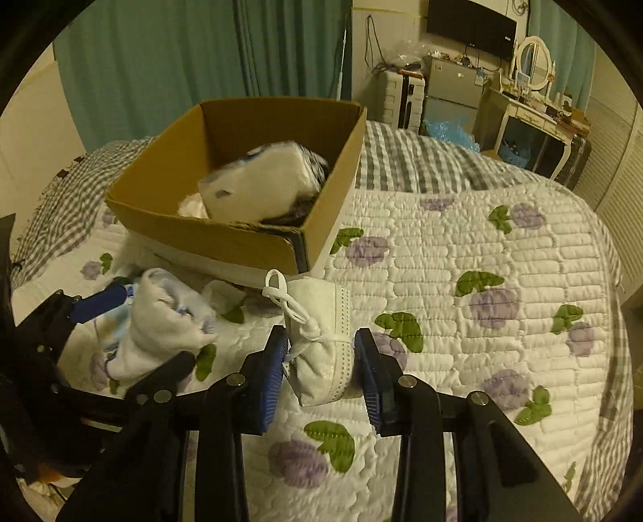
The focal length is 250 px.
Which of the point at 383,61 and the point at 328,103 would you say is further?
the point at 383,61

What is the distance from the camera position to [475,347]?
0.164 meters

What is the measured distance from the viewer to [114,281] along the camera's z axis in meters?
0.212

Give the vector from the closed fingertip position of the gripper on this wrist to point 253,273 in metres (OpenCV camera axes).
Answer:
(-0.052, -0.034, 0.053)

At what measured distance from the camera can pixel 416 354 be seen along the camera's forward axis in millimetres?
176

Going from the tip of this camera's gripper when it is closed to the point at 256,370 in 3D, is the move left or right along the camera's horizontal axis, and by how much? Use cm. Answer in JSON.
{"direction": "left", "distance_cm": 2.4}

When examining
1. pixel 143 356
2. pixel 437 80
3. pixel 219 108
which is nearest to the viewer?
pixel 143 356

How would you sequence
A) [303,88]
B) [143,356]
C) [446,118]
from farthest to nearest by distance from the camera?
[303,88] → [446,118] → [143,356]

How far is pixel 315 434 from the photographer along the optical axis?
0.151 meters

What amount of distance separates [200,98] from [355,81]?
1.130 m

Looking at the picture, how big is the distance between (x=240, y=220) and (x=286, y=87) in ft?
6.813

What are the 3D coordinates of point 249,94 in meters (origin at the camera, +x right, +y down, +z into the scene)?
(-0.593, -1.461, 1.630)

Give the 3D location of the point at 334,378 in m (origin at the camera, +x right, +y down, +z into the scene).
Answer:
(0.006, 0.044, 0.094)

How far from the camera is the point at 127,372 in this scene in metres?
0.147

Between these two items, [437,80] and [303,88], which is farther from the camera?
[303,88]

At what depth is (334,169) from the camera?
0.507ft

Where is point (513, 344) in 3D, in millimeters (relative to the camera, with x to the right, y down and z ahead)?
(157, 61, 151)

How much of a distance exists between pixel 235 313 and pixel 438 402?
7.75 inches

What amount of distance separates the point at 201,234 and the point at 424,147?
367 mm

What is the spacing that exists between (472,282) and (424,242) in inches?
2.55

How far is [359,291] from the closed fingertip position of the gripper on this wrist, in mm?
102

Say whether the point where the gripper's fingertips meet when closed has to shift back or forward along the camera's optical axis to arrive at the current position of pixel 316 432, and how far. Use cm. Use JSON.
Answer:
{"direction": "forward", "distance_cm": 2.2}

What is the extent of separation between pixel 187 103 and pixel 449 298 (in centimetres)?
159.8

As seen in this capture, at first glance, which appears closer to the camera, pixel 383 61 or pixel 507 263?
pixel 507 263

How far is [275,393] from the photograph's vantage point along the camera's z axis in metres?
0.080

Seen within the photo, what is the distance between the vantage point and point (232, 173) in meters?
0.148

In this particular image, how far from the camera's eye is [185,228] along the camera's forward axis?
15.0cm
